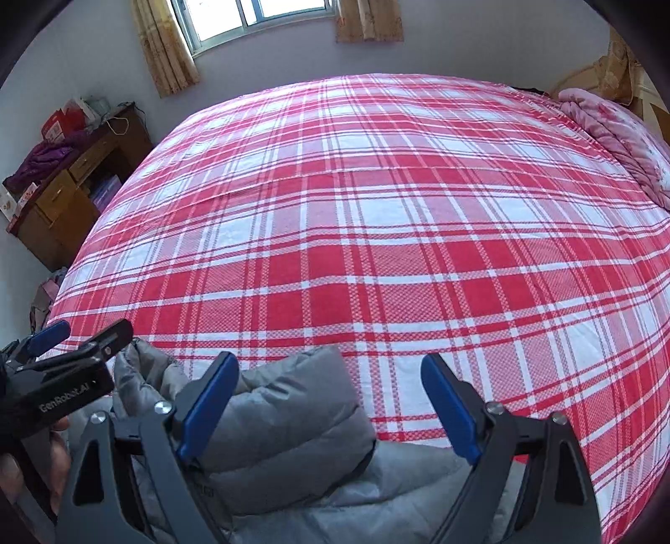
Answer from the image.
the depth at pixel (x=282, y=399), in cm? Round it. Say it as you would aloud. Eleven centimetres
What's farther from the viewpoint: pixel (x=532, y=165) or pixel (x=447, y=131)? Pixel (x=447, y=131)
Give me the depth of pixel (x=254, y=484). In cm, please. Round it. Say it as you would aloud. Eleven centimetres
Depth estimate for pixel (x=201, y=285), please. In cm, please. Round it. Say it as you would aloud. Twenty-four centimetres
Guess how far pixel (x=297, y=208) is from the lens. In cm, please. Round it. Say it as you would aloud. Twenty-seven centimetres
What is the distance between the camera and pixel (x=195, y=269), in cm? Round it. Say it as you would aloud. Twenty-five centimetres
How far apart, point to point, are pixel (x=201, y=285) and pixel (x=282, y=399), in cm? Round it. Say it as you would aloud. Seventeen centimetres
